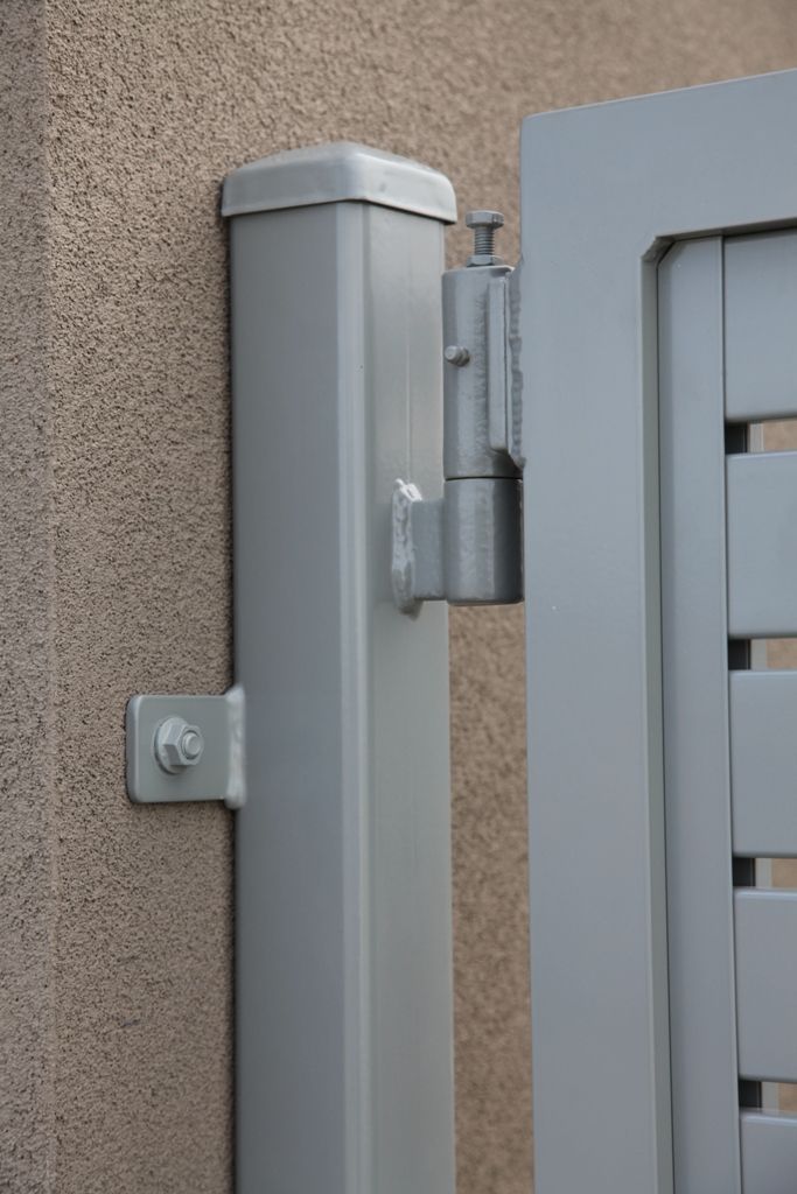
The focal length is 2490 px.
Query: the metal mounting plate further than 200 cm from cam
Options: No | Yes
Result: No
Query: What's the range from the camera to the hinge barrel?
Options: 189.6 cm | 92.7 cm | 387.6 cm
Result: 92.7 cm
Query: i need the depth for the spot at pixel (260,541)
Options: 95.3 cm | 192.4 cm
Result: 95.3 cm
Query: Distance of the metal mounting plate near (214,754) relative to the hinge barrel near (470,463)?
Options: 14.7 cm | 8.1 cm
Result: 14.7 cm
